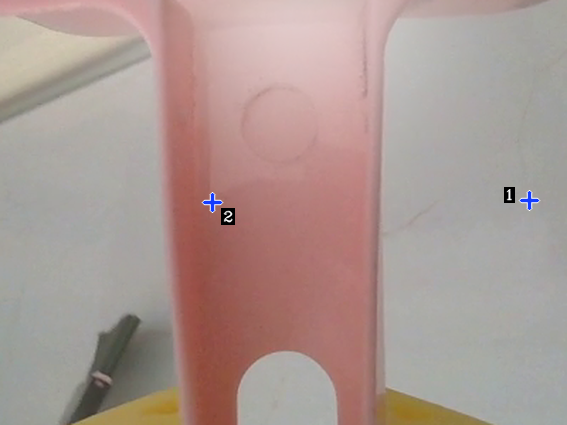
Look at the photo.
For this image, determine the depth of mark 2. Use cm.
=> 7.1
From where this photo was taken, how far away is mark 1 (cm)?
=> 36.3
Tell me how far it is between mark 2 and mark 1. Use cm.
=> 33.8
